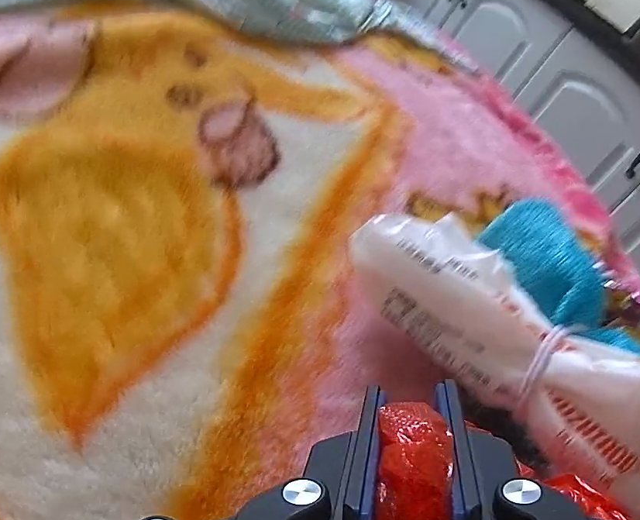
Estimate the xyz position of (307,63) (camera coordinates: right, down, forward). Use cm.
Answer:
(-1.5, -16.3, 37.7)

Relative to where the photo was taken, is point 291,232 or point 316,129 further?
point 316,129

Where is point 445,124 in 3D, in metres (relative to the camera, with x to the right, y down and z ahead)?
(0.111, -0.125, 0.414)

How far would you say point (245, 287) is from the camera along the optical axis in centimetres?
20.0

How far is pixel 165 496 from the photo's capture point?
0.431 feet

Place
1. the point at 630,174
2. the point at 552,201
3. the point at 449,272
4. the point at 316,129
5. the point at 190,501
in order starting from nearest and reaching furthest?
the point at 190,501, the point at 449,272, the point at 316,129, the point at 552,201, the point at 630,174

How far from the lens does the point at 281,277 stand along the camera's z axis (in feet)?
0.698

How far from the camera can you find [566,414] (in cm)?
14.3

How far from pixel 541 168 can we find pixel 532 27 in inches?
31.75

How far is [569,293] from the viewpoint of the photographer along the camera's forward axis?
0.222 metres

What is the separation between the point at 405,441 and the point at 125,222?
0.516 feet

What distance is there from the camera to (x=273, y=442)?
0.159m

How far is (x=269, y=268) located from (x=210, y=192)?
51mm

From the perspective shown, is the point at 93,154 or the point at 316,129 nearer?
the point at 93,154

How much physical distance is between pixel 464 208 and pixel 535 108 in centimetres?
89.1

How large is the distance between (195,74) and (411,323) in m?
0.221

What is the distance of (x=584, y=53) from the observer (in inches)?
35.70

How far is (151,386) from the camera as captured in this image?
0.155m

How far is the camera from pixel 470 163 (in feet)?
1.250

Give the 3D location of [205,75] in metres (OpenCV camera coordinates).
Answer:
(-0.080, -0.123, 0.298)

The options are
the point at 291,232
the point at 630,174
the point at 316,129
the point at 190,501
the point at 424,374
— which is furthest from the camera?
the point at 630,174

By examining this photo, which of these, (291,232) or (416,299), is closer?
(416,299)

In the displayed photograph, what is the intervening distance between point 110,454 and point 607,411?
16.3 cm
